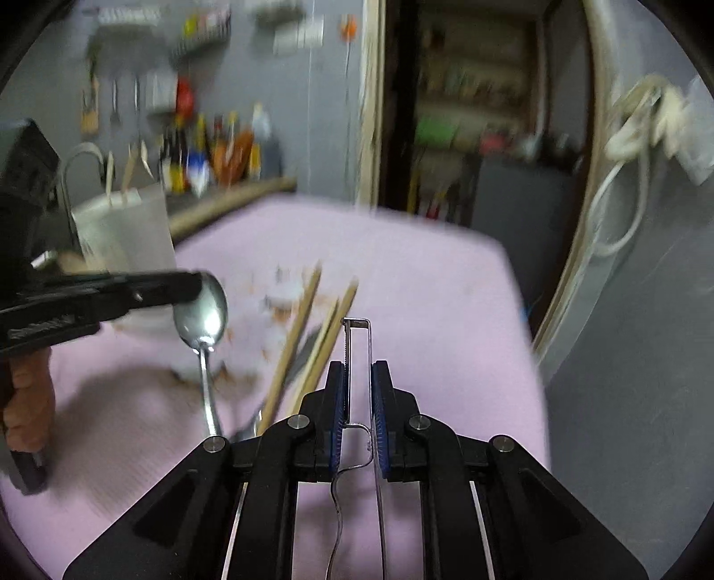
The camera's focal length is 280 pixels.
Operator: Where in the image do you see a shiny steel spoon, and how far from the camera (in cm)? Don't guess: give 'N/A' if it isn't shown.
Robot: x=202, y=312, 13.9 cm
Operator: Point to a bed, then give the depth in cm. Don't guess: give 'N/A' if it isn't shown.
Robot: N/A
